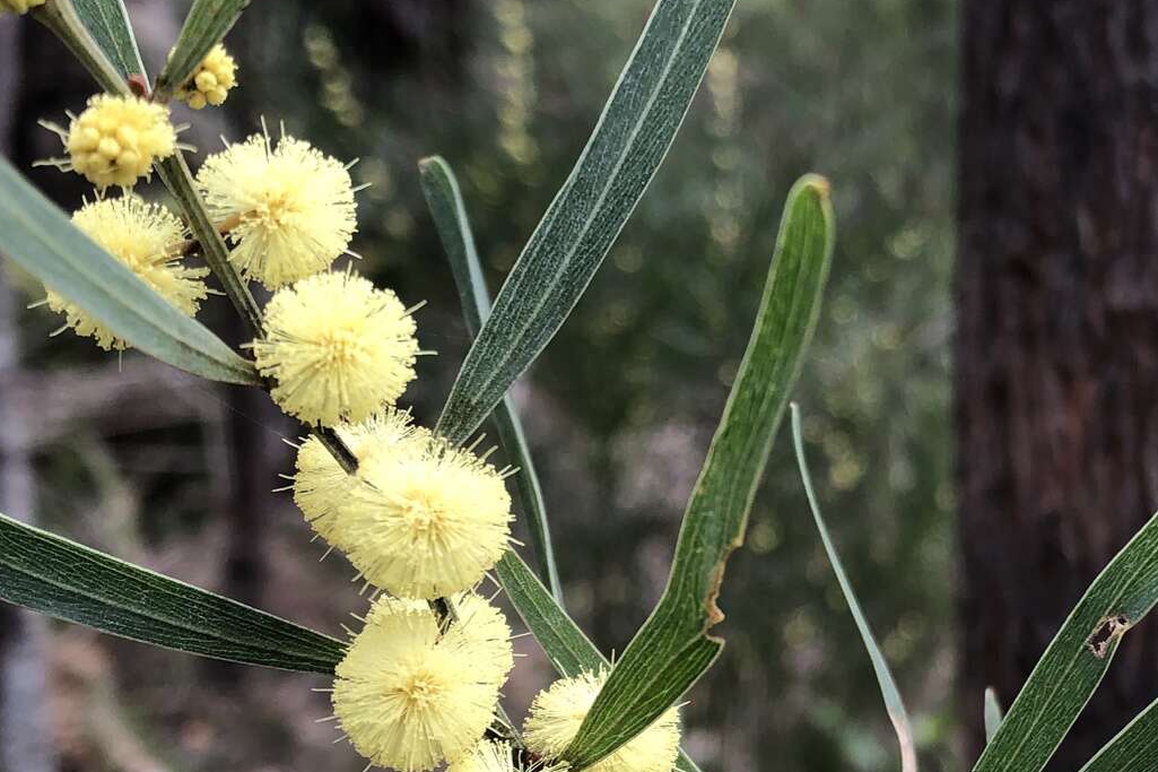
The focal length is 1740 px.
The breadth of the pale yellow flower ball at (425,520) is about 0.01m.
